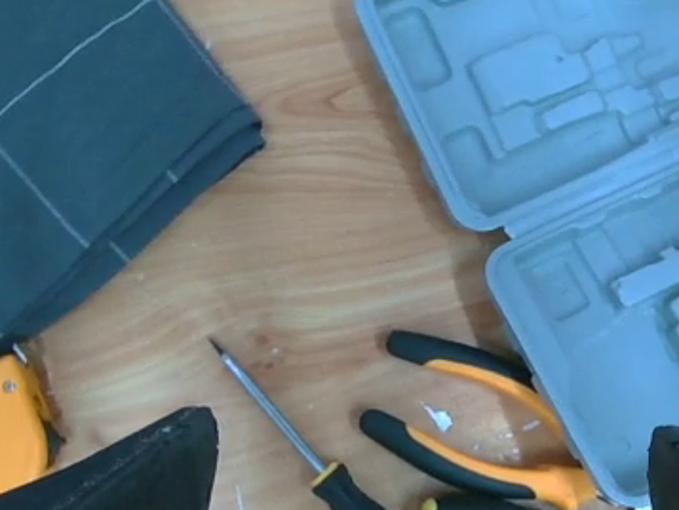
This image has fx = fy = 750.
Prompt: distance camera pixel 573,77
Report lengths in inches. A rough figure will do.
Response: 13 in from the camera.

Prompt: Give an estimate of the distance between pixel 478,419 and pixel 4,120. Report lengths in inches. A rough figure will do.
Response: I'd say 9 in.

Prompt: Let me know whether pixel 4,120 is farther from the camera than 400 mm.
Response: no

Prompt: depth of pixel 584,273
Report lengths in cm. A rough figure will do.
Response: Roughly 32 cm.

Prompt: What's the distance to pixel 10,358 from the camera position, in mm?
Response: It's roughly 298 mm from the lens.

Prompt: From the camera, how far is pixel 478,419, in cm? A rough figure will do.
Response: Around 32 cm.

